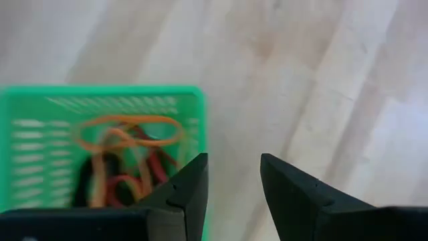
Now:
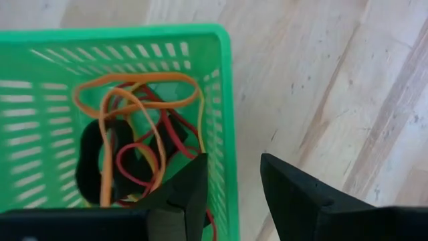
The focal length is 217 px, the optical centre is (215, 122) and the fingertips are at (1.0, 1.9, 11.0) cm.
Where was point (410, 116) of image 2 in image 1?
[359, 157]
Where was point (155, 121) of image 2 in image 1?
[143, 156]
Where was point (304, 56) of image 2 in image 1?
[270, 107]
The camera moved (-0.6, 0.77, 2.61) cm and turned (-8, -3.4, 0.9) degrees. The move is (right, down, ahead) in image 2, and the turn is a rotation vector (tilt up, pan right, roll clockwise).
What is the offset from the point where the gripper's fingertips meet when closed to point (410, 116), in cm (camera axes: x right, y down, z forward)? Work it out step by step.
Same point in image 1: (359, 157)
Lens distortion: small
With the camera's turn undone = (359, 157) rotated by (8, 3.4, -0.9) degrees = (377, 125)
Shift in x = 377 - 410 = -33 px
Pixels from centre = 377 - 215 = 162 px
Depth = (focal length × move right - pixels from centre × move ahead) / shift = (217 × (-0.6) - 162 × 2.61) / (-33) = (-130.2 - 422.82) / (-33) = -553.02 / (-33) = 16.8 cm
Right of the camera ≈ 15.3 cm
Down from the camera ≈ -0.5 cm
Offset = (right, down, depth) - fingertips = (15.3, -0.5, 16.8) - (1.0, 1.9, 11.0) = (14.3, -2.4, 5.8) cm
Between the fingers? no
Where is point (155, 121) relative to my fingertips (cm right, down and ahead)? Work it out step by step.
Same point in image 1: (143, 156)
Lens distortion: small
With the camera's turn undone = (143, 156) rotated by (8, 3.4, -0.9) degrees = (158, 126)
Shift in y = 126 - 121 = 5 px, too small to triangulate
Estimated depth ≈ 14.7 cm
Right of the camera = (x - centre x) × depth / focal length = (155 - 215) × 14.7 / 217 = -4.1 cm
Down from the camera = (y - centre y) × depth / focal length = (121 - 122) × 14.7 / 217 = -0.1 cm
Offset = (right, down, depth) - fingertips = (-4.1, -0.1, 14.7) - (1.0, 1.9, 11.0) = (-5.1, -2.0, 3.7) cm
Between the fingers? no
